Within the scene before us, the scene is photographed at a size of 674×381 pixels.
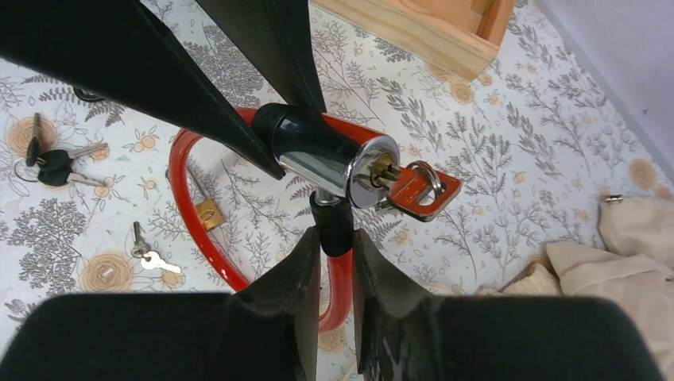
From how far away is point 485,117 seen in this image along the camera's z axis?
15.92 inches

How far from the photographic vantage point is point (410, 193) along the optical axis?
0.334 feet

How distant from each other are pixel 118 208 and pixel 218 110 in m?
0.28

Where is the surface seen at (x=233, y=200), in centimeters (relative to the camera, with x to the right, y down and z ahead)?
(-10.4, 0.6, 33.4)

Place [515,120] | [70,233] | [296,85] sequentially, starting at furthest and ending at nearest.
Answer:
1. [515,120]
2. [70,233]
3. [296,85]

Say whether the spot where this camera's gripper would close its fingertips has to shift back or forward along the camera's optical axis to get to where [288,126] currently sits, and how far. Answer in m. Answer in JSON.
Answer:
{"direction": "back", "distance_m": 0.029}

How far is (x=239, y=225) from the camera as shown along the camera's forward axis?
331mm

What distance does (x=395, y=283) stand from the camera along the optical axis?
86 millimetres

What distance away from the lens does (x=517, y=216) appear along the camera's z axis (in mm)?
386

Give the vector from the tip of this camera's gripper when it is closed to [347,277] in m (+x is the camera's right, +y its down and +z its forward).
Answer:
(0.004, 0.020, 0.010)

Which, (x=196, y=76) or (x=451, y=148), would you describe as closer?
(x=196, y=76)

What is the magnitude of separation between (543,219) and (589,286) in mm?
95

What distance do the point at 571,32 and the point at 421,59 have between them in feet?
0.75

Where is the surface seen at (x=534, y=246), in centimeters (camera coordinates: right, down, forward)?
(21.7, 5.8, 38.2)

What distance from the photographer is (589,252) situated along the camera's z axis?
14.13 inches

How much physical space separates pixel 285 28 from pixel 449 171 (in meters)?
0.32

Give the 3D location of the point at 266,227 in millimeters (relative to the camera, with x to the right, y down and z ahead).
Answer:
(-72, 32, 335)

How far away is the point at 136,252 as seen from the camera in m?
0.31

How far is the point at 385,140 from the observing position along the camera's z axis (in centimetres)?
10.6

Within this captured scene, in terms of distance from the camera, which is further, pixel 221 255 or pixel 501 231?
pixel 501 231

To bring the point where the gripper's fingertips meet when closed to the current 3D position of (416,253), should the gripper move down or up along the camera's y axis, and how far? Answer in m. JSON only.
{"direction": "down", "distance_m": 0.043}

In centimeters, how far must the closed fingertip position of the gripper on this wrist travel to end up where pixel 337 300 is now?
4.3

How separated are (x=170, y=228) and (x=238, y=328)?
1.042 ft

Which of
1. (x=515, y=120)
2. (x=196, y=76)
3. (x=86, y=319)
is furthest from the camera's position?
(x=515, y=120)

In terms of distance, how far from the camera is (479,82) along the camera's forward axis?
413mm

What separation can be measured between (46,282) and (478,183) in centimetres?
42.7
